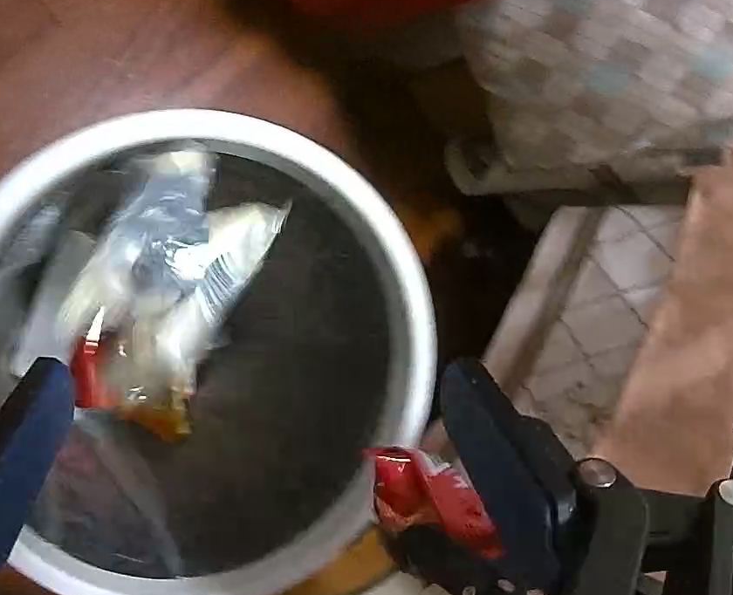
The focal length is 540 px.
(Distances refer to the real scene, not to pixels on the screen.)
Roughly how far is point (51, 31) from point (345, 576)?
1.758ft

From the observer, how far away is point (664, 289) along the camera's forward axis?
0.41m

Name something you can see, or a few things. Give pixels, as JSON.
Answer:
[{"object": "silver-white wrapper", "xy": [164, 253]}]

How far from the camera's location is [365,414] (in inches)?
12.26

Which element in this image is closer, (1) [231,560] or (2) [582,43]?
(1) [231,560]

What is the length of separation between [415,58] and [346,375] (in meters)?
0.42

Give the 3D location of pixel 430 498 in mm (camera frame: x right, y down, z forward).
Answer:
(28, 80, 203)

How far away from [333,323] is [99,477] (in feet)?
0.61

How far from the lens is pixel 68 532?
8.88 inches

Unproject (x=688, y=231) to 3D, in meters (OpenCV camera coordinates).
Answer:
(0.297, -0.046, 0.422)

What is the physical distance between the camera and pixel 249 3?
50.0cm

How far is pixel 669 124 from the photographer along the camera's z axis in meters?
0.37

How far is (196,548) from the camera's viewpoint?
271 millimetres

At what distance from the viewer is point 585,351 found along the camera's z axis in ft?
1.44

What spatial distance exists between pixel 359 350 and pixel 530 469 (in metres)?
0.23

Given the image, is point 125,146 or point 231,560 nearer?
point 125,146

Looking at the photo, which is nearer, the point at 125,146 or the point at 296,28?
the point at 125,146

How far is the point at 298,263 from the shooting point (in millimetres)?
333
